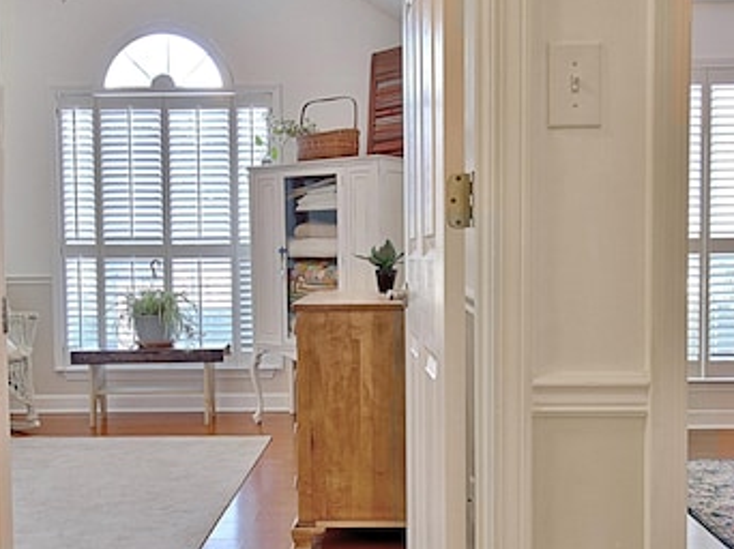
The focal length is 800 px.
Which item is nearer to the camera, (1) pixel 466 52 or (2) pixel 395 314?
(1) pixel 466 52

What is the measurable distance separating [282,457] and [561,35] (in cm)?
358

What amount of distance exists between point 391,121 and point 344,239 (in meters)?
0.89

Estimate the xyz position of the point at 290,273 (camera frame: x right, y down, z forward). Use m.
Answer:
(-0.48, 0.00, 5.18)

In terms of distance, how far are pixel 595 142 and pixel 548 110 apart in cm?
9

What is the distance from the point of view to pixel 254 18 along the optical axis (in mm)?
5695

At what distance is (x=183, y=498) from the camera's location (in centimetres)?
369

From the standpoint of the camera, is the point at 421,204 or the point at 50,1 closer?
the point at 421,204

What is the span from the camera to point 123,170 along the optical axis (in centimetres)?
576

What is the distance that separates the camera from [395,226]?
187 inches

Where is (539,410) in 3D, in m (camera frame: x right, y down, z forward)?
(0.28, 0.22, 1.25)

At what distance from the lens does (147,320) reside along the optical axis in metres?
5.41

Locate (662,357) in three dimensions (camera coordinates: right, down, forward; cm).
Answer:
(47, 13, 123)

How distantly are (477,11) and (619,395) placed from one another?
2.14 ft

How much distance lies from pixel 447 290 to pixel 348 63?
4443 millimetres

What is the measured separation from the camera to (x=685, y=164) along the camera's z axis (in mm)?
1226

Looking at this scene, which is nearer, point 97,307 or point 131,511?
point 131,511

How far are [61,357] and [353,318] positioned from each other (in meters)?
3.51

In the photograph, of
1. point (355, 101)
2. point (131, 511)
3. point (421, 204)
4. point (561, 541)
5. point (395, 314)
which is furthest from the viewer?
point (355, 101)

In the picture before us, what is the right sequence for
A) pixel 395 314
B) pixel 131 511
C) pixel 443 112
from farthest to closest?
pixel 131 511 > pixel 395 314 > pixel 443 112

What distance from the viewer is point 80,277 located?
19.0 ft

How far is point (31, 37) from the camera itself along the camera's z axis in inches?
226

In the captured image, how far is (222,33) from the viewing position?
5.72 metres
